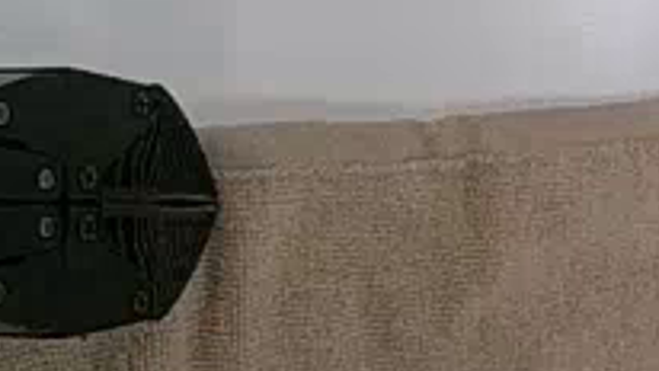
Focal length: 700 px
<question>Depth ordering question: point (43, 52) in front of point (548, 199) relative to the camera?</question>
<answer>yes</answer>
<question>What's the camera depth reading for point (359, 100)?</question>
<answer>8.4 inches</answer>
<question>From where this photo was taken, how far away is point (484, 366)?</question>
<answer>9.1 inches</answer>
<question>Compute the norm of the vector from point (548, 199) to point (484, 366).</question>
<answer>2.4 inches</answer>
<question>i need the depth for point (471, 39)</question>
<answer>8.7 inches</answer>
